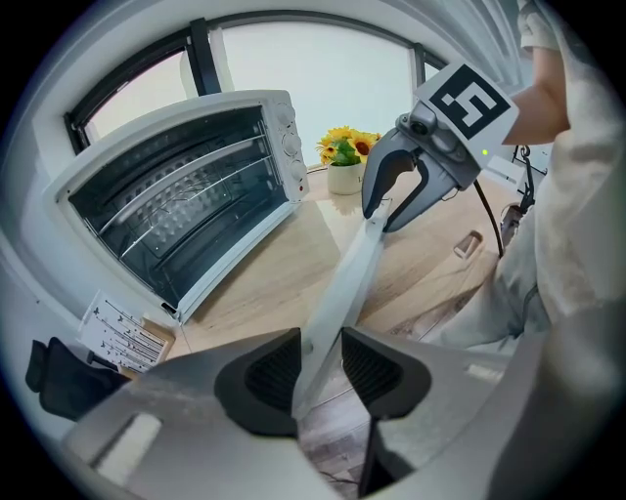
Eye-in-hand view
> Pixel (423, 191) from pixel (259, 183), distance in cm?
35.2 cm
> What's the range from the camera to pixel (253, 131) in cm?
23.7 cm
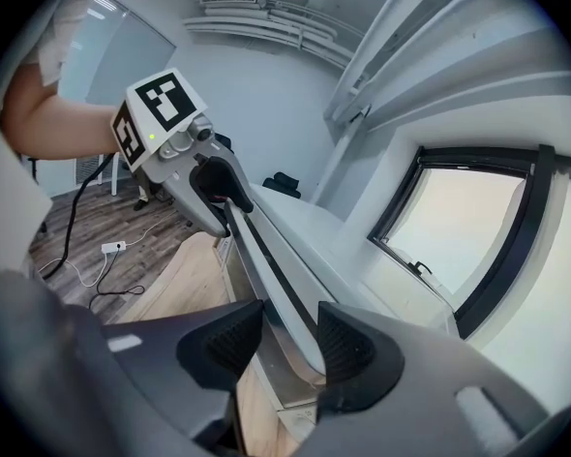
> Pixel (381, 154) from pixel (304, 181), distance in cm?
115.0 cm
> What's the range from the camera to pixel (312, 252) in cm?
13.7 cm
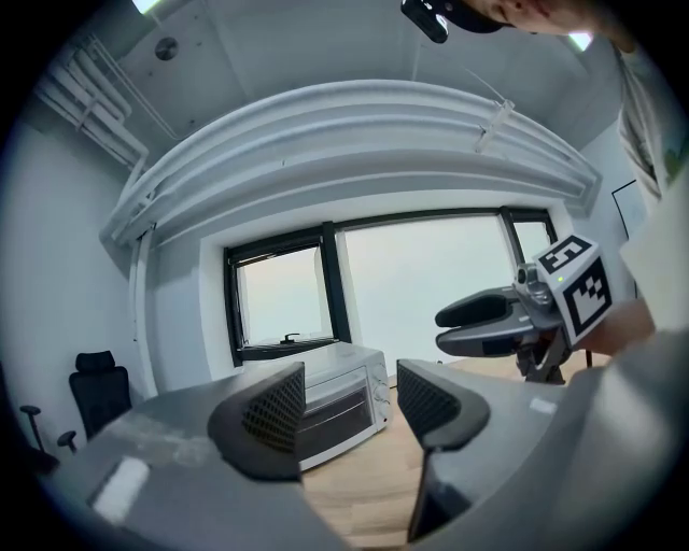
> Pixel (393, 212) from pixel (347, 335), distance in cm?
94.9 cm
> What's the range from the camera to pixel (308, 348) in cm?
110.1 cm
